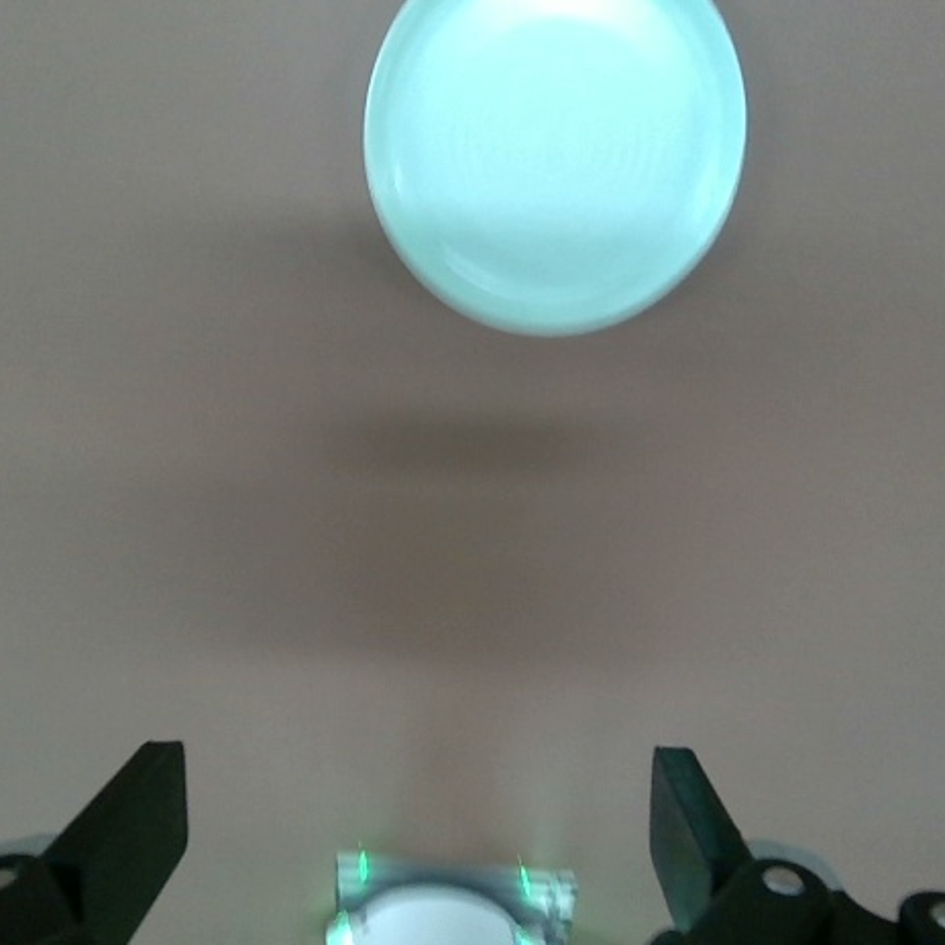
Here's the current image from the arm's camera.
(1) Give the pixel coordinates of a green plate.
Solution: (557, 147)
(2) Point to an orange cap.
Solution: No orange cap in this image
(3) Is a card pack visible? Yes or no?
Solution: No
